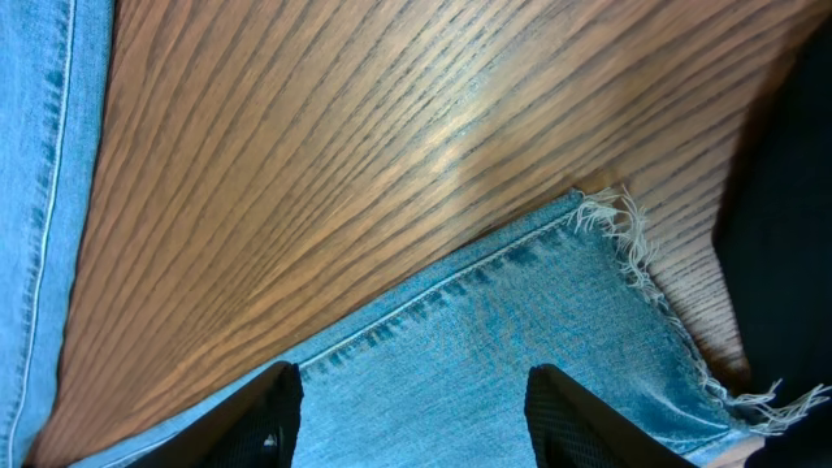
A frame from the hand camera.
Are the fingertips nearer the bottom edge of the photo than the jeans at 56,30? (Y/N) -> Y.
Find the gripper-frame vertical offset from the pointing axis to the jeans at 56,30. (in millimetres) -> The up/down move of the end effector in its own frame that lines it up with the jeans at 56,30 is 76 millimetres up.
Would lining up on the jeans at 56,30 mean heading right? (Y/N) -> N
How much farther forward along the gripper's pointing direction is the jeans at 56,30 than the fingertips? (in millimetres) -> Depth-wise, along the approach, the jeans at 56,30 lies in front of the fingers by 156 millimetres.
